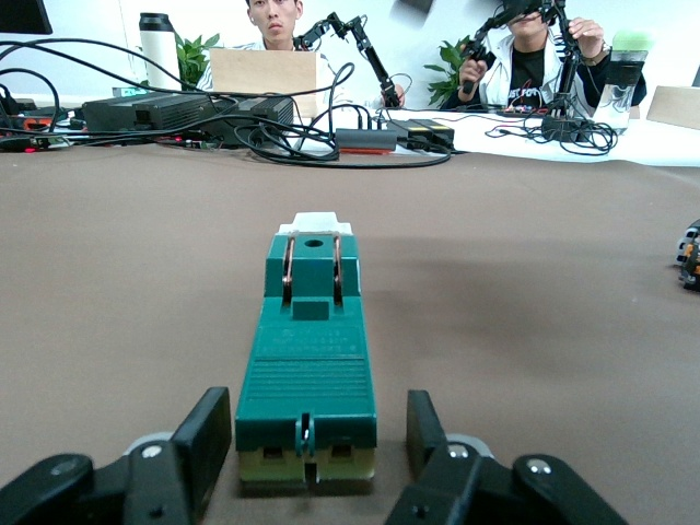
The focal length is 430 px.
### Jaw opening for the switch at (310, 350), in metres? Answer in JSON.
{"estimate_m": 0.043}

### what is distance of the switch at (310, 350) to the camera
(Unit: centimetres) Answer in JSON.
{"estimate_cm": 15.6}

